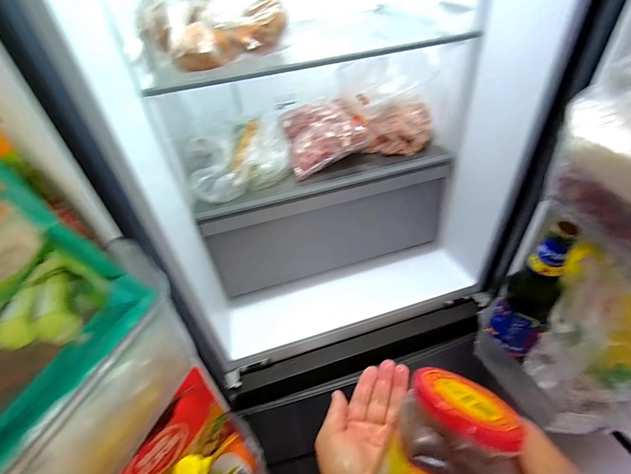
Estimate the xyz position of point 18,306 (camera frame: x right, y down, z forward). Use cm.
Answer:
(-15.6, 3.6, 17.5)

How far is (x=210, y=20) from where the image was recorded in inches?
18.54

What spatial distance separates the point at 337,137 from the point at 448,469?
533mm

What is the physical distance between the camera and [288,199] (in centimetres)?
68.3

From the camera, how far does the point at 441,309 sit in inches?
28.78

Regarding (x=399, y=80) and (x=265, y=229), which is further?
(x=265, y=229)

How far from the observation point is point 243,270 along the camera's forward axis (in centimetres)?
73.0

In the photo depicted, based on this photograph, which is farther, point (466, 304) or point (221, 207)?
point (466, 304)

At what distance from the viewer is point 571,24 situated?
15.91 inches

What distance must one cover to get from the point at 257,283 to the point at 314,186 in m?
0.256

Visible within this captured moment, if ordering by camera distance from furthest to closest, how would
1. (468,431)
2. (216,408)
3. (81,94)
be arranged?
(216,408) → (81,94) → (468,431)

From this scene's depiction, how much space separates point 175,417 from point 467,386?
27.9 centimetres

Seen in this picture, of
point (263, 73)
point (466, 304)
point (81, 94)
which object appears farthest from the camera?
point (466, 304)

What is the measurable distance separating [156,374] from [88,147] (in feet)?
0.749

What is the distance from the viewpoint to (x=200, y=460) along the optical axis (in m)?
0.329

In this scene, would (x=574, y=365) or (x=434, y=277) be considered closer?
(x=574, y=365)

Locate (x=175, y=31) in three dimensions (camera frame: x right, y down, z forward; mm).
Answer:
(-195, -285, 463)

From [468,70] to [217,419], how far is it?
0.655 metres

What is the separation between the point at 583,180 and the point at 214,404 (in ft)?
1.512

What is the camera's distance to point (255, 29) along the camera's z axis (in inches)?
18.72

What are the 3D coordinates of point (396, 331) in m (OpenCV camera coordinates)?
(0.185, 0.217, 0.763)

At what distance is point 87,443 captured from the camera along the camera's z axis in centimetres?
17.4

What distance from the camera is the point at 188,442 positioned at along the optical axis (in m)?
0.357
